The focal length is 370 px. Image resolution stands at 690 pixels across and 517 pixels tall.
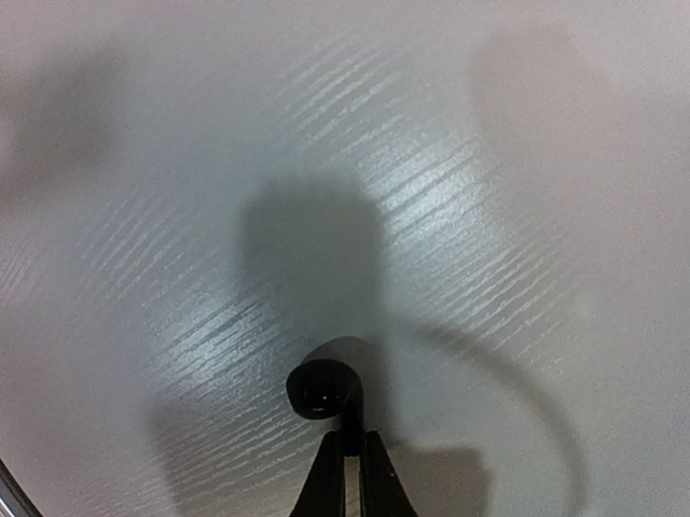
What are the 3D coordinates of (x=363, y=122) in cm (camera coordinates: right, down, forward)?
(0.4, -3.4, 8.9)

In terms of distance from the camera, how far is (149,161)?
94 millimetres

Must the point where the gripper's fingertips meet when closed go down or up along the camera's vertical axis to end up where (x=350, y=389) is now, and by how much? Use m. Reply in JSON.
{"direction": "up", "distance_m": 0.020}

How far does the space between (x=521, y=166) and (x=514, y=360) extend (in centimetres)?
5.2

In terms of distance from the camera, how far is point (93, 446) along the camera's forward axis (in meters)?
0.104

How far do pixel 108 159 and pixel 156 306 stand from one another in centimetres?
4.8

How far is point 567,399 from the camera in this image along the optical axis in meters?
0.091

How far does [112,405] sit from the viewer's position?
0.102 m

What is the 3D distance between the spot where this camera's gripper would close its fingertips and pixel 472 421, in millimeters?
35

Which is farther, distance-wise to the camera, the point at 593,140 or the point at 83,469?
the point at 83,469

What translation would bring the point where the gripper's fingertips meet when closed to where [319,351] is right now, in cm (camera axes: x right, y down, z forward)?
(-0.8, -2.8, 0.1)

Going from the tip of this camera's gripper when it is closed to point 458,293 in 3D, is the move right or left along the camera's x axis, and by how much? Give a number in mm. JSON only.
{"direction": "right", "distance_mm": 27}

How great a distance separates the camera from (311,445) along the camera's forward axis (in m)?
0.097

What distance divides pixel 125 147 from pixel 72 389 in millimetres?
89

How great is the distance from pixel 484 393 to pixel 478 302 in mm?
27

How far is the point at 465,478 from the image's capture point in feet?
0.311

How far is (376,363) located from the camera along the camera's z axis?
9.4 centimetres

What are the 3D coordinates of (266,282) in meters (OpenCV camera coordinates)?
(-0.021, 0.007, 0.094)

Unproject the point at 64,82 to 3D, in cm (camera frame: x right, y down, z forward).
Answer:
(-10.2, -6.3, 9.5)

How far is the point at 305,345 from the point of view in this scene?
9.5 cm

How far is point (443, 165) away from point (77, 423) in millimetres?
155

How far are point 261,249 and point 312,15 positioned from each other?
6.7 centimetres

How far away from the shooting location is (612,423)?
0.296 ft
